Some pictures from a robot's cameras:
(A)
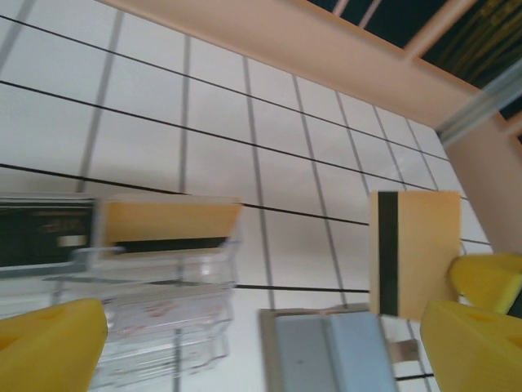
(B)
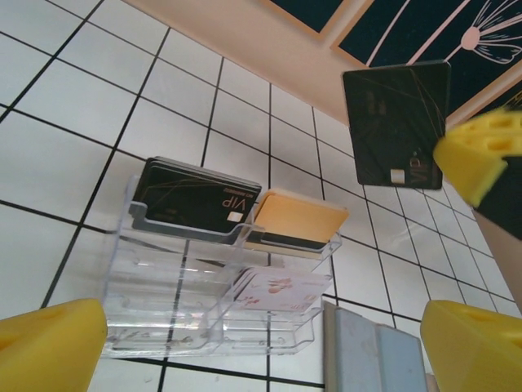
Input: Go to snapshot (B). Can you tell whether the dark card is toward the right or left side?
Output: Right.
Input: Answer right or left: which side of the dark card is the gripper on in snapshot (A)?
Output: Right.
